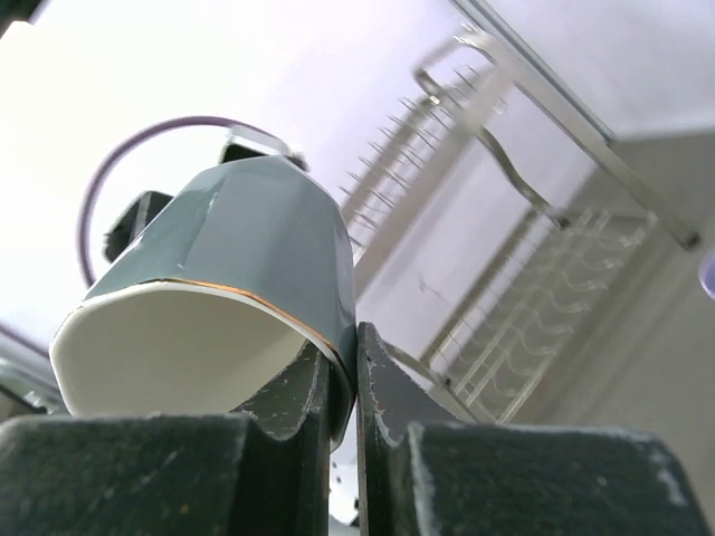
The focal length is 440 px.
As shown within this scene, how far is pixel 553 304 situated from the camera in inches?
26.30

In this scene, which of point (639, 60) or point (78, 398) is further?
point (639, 60)

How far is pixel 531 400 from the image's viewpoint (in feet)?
1.983

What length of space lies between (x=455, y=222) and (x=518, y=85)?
1.379 ft

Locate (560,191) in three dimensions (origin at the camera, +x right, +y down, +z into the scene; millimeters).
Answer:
(436, -172, 935)

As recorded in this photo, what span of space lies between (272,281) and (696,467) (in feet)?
1.709

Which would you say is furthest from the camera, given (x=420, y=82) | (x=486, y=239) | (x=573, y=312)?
(x=486, y=239)

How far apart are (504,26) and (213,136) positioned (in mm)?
582

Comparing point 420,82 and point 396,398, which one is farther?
point 420,82

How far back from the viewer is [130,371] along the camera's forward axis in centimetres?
13.1

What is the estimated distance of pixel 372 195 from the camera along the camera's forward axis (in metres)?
0.780

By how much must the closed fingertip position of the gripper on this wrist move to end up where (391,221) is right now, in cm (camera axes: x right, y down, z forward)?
(4.1, -7.5, 33.5)

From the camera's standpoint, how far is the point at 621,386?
0.547 metres

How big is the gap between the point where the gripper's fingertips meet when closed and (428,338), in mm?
822

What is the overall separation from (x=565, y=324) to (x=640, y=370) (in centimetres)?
10.9

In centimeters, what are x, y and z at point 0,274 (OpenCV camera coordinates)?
(-61.7, 0.4, 74.8)

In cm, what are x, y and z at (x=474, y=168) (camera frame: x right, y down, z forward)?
(23.7, -21.0, 88.6)

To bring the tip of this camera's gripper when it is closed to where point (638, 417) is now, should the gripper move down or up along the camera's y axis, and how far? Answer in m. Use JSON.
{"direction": "down", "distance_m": 0.150}

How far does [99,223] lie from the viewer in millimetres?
765

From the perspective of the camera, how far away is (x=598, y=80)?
0.791 metres

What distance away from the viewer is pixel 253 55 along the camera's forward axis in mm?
760

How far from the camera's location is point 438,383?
817 mm

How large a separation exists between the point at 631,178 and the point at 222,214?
1.889 ft

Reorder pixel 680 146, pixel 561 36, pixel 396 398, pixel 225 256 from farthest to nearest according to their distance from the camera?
pixel 561 36
pixel 680 146
pixel 225 256
pixel 396 398

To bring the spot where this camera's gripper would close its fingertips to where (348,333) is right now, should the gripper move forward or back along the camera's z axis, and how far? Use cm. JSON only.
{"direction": "back", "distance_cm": 2.4}

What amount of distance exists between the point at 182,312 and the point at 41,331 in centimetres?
82.0

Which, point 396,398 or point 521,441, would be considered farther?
point 396,398
